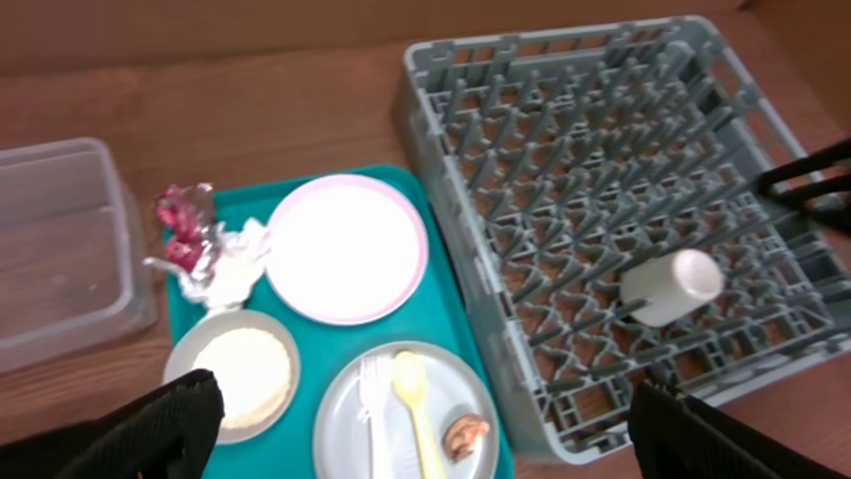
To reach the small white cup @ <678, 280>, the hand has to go right.
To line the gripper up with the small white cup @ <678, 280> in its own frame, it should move 0.259 m to the right and 0.159 m down.
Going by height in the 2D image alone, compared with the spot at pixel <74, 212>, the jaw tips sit lower.
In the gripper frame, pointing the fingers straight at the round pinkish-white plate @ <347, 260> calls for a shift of 0.093 m to the left and 0.172 m down.
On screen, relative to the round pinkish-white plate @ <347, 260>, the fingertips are lower.
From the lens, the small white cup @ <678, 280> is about 0.442 m away.
